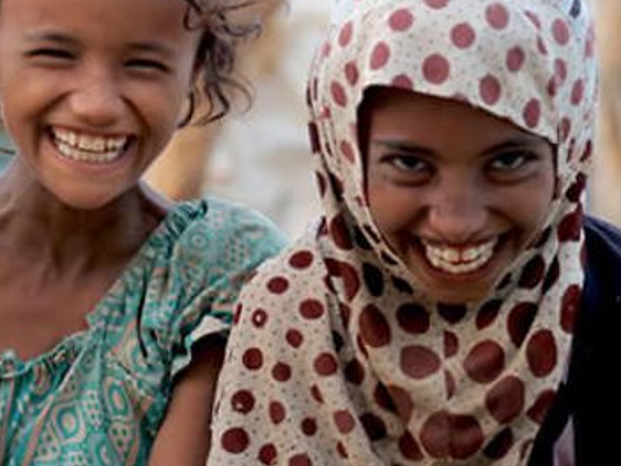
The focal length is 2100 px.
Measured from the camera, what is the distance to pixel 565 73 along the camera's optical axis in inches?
87.4

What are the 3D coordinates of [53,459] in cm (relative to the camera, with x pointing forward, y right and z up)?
(253, -31, -27)

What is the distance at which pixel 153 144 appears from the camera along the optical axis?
2510 millimetres

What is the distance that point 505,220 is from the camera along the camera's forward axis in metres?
2.22

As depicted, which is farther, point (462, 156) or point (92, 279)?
point (92, 279)

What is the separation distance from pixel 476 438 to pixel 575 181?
0.30 m

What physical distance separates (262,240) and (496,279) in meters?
0.46

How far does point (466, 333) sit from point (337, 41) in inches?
13.8

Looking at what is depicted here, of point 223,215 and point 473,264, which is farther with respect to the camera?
point 223,215

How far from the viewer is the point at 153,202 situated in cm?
269

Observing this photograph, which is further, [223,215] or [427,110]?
[223,215]

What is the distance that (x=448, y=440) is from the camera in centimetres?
232

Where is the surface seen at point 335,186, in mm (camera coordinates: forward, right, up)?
(2338, 27, 51)

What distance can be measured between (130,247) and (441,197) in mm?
575

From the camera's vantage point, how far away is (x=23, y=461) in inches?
100.0

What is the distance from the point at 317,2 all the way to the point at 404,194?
5288 mm

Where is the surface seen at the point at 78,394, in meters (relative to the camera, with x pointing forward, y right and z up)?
(2.55, -0.28, -0.20)

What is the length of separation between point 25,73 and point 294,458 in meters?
0.55

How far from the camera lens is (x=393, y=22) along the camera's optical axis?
218 centimetres

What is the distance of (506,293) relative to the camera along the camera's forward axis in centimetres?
232

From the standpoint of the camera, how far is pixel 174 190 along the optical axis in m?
5.08
